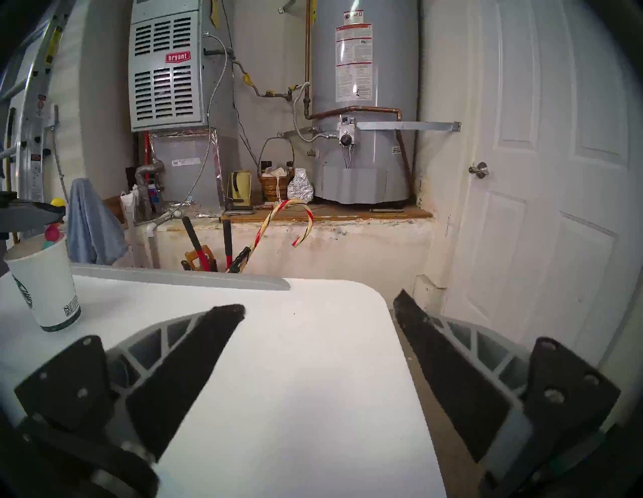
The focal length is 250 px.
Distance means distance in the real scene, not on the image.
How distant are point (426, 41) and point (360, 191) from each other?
0.94m

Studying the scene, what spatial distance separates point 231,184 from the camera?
53.65 inches

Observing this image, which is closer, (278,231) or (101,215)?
(101,215)

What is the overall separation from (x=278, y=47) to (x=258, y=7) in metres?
0.34

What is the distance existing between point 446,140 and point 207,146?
1.22 m

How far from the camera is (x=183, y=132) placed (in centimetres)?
114.8

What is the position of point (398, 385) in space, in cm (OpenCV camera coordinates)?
(6.2, 10.8, 17.6)

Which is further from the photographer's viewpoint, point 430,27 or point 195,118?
point 430,27

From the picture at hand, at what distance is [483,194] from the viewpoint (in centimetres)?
98.0

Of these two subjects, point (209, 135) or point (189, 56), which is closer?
point (189, 56)

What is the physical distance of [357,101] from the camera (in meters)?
1.17

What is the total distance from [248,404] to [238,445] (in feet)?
0.10

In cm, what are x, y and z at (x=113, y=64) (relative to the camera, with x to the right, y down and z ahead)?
(-116.1, -102.7, 106.7)

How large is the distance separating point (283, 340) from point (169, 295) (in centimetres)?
16.1

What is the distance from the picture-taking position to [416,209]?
1.41m

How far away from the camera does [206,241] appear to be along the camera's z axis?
3.891 ft

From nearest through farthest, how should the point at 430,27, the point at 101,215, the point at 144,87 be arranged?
the point at 101,215 < the point at 144,87 < the point at 430,27

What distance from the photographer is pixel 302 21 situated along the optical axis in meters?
1.48

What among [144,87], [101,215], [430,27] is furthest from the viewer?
[430,27]

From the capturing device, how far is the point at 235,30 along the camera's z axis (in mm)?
1452

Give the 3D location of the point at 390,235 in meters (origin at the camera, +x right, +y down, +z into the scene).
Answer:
(0.393, -0.046, 1.298)

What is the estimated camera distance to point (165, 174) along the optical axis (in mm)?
1231

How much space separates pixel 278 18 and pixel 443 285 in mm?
2032
